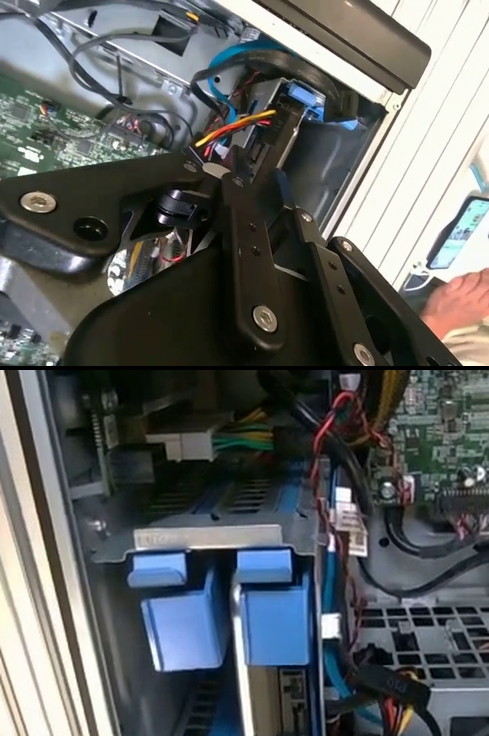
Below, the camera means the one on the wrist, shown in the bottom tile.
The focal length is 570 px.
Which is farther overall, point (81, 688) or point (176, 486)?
point (176, 486)

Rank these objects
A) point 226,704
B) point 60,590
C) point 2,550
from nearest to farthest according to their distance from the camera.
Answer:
point 60,590 < point 226,704 < point 2,550

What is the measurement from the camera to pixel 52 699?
40.4 cm

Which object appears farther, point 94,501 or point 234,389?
point 234,389

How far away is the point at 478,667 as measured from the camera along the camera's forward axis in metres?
0.258

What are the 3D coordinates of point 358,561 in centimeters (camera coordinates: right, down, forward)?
(6.6, 0.5, 32.8)

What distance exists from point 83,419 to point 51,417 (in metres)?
0.022

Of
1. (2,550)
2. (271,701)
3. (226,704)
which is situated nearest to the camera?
(271,701)

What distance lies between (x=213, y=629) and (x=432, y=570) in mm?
185

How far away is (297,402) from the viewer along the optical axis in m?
0.214

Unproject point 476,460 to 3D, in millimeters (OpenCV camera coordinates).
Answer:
(119, -47, 286)

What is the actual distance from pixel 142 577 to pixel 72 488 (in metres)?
0.033

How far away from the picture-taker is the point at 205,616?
0.180 metres

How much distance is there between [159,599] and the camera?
0.180 m

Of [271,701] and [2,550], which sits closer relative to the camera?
[271,701]

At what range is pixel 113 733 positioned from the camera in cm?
18.7

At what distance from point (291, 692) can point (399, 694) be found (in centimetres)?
3.7

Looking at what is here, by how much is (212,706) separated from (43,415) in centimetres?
17.5

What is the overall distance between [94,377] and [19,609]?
0.245 meters

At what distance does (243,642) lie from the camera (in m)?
0.183

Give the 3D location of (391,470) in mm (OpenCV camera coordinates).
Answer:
(76, -42, 294)

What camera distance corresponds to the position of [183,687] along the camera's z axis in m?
0.281

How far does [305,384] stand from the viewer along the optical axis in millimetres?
286
